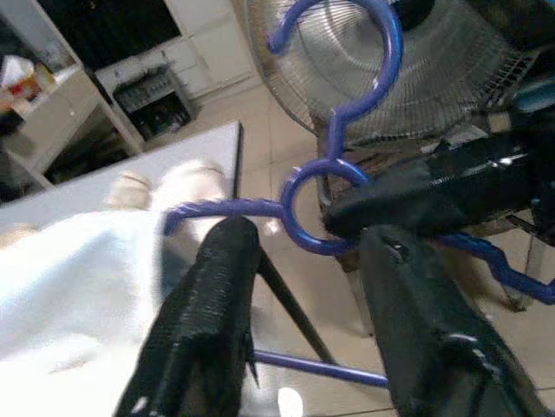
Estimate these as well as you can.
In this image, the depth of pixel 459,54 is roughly 54.5 cm.
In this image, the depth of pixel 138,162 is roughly 52.3 cm.
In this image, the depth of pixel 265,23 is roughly 57.2 cm.
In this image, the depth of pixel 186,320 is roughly 6.1 cm.
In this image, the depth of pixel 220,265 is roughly 7.2 cm.
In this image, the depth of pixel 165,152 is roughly 51.3 cm.
